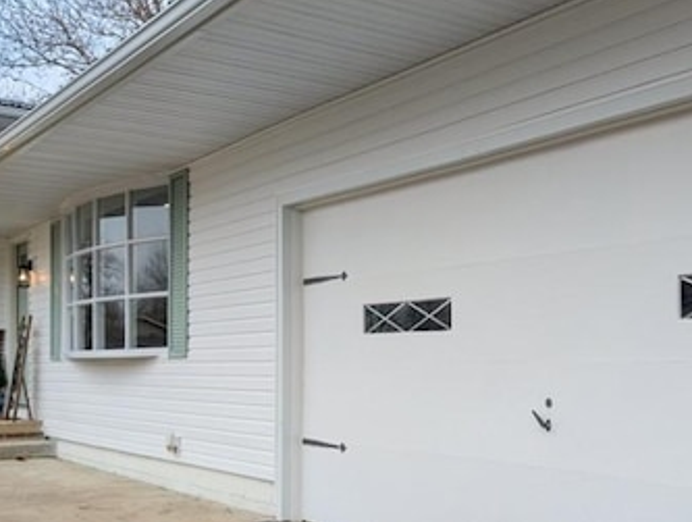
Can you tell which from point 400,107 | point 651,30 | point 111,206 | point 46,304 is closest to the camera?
point 651,30

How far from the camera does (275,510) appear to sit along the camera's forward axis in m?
6.27

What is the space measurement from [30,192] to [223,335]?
3513 mm

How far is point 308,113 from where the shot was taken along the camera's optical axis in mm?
6210

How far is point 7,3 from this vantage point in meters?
18.6

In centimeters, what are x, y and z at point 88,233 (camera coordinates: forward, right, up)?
(947, -271, 25)

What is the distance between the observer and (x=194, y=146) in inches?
287

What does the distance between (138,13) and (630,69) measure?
50.3 ft

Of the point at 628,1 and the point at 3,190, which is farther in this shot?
the point at 3,190

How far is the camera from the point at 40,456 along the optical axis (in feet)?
35.4

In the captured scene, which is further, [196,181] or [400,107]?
[196,181]

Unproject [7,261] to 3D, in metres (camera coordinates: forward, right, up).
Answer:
(13.07, -4.89, -0.06)

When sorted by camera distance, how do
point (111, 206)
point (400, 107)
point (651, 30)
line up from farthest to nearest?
1. point (111, 206)
2. point (400, 107)
3. point (651, 30)

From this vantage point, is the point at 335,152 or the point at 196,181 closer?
the point at 335,152

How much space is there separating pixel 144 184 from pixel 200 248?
1318 millimetres

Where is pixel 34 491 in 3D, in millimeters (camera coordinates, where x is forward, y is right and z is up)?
(8006, -2870, -2167)

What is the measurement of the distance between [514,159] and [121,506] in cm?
457

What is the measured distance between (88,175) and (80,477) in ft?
10.2

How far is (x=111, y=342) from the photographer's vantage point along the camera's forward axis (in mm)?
9032

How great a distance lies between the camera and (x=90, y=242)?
939cm

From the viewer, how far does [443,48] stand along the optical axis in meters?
4.90

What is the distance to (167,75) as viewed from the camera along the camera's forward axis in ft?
18.2

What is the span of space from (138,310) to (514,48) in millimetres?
5245
